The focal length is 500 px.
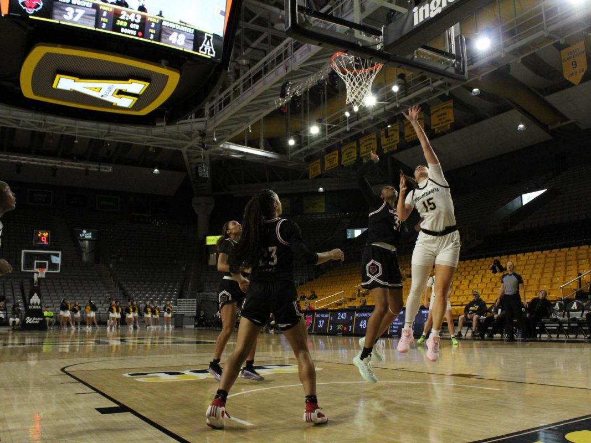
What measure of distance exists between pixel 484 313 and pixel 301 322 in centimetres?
1126

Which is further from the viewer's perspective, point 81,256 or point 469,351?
point 81,256

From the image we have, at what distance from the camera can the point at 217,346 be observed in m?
5.76

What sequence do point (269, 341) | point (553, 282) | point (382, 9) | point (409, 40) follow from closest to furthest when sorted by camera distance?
point (409, 40) → point (382, 9) → point (269, 341) → point (553, 282)

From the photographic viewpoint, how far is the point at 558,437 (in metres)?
2.66

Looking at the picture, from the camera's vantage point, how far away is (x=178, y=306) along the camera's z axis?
102 feet

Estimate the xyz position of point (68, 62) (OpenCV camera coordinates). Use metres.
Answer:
(-2.91, -2.04, 6.54)

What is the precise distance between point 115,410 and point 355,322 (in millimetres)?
11860

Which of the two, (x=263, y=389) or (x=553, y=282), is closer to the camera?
(x=263, y=389)

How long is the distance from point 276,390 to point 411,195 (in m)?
2.42

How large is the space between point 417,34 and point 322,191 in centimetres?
2822

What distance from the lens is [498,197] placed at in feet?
83.2

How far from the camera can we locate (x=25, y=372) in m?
6.13

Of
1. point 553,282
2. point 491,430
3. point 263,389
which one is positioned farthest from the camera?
point 553,282

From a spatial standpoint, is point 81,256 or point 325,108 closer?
point 325,108

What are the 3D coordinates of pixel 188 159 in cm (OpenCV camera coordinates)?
(-560, -324, 2664)

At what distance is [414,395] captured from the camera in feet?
13.5

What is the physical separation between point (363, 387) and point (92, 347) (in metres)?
8.13

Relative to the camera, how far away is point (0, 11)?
18.3 ft

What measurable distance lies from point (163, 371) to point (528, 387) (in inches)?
163

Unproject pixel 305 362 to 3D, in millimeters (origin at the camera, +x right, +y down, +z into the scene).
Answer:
(68, 958, 3412)

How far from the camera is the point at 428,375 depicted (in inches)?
207

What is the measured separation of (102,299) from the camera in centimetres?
2939
